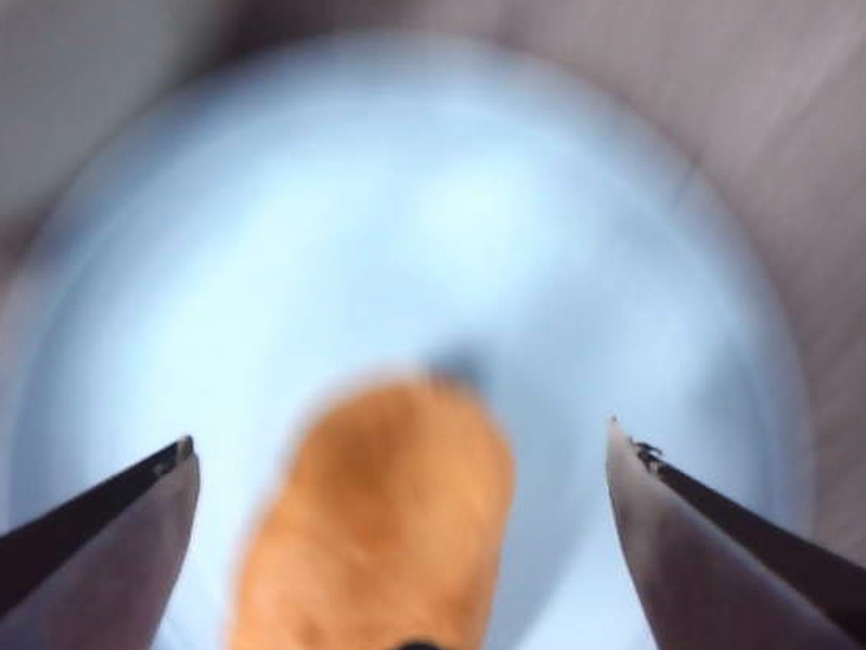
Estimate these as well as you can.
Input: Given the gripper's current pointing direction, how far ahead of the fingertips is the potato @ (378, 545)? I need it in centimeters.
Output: 0.9 centimeters
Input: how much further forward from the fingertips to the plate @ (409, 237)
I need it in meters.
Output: 0.089 meters
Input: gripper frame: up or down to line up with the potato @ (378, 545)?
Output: down
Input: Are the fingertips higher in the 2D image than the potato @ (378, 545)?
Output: yes
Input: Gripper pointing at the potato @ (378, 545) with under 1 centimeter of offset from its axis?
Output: no
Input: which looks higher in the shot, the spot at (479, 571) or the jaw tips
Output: the jaw tips
